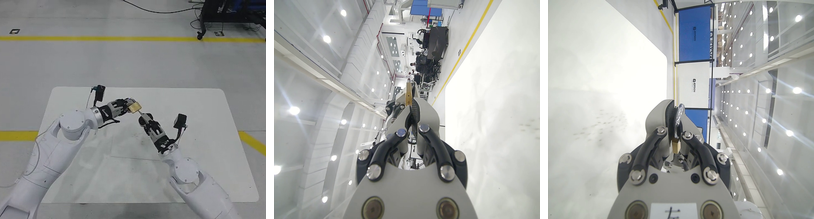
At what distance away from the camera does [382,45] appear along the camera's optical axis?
5.485 m

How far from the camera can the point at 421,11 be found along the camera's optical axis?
15.255ft

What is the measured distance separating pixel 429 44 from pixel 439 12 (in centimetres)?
276.1

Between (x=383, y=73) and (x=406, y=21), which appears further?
(x=383, y=73)

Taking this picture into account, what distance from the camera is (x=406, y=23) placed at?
4.947 metres

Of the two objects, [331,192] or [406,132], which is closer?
[406,132]

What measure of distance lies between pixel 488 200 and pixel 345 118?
4.430 meters

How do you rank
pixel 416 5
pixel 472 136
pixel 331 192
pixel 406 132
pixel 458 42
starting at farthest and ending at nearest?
pixel 416 5 > pixel 331 192 > pixel 458 42 > pixel 472 136 > pixel 406 132

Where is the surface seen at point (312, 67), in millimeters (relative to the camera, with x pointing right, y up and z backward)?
(-2176, 817, -2077)

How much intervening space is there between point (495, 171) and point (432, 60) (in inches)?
189.67

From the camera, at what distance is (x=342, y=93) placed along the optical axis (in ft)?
10.461

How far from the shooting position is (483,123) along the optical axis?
0.909ft

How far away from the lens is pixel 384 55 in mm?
5852

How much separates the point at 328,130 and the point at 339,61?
2.249 meters

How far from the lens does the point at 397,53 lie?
5897mm

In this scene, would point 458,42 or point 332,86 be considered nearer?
point 458,42

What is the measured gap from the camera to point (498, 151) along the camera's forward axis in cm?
21.4

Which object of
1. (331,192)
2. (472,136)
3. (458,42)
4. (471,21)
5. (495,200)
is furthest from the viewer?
(331,192)

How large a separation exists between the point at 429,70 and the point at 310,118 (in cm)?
460.6

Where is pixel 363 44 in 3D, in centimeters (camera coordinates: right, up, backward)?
(-179.1, 234.2, -382.9)

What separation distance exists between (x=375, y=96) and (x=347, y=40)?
284.7 cm

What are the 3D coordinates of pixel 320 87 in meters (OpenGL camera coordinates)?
(-2.547, 0.471, -2.745)

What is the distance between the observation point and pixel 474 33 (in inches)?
66.07
